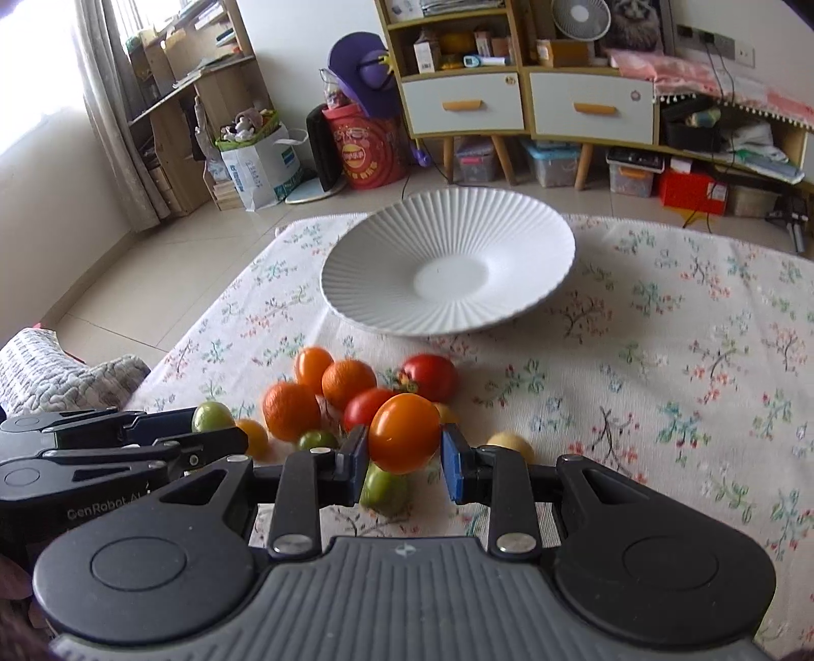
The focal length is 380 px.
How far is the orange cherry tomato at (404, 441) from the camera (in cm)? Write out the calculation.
Real span ~ 3.2 cm
Opposite edges: (404, 393), (404, 473)
Apparent span = 473 - 393 = 80 px
Depth = focal length * real span / apparent span = 380 * 3.2 / 80 = 15.2 cm
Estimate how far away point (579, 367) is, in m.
0.23
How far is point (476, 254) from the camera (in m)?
0.33
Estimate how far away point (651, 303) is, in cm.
25.7
